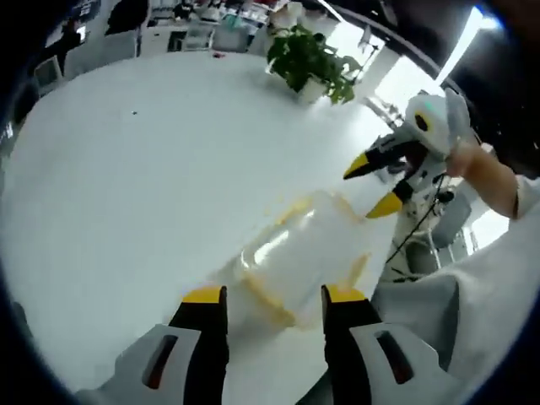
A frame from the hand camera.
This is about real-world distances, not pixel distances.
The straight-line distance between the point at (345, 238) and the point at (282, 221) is 5.3in.
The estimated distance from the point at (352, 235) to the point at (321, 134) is 13.0in.
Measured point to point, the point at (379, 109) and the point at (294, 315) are 143.6in apart.
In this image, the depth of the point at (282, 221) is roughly 10.9in.
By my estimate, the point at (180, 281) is 6.8in from the camera.
